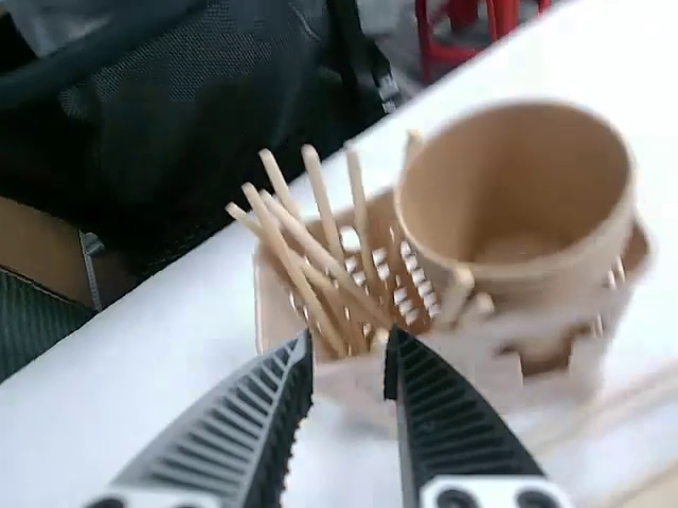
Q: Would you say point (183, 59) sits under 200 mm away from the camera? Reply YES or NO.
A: NO
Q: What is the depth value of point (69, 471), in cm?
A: Estimated at 35.3 cm.
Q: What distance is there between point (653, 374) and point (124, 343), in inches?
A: About 14.2 in, straight-line.
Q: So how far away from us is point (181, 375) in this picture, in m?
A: 0.356 m.
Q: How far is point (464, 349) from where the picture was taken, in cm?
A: Estimated at 19.6 cm.
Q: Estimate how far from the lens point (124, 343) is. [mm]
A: About 386 mm from the camera.
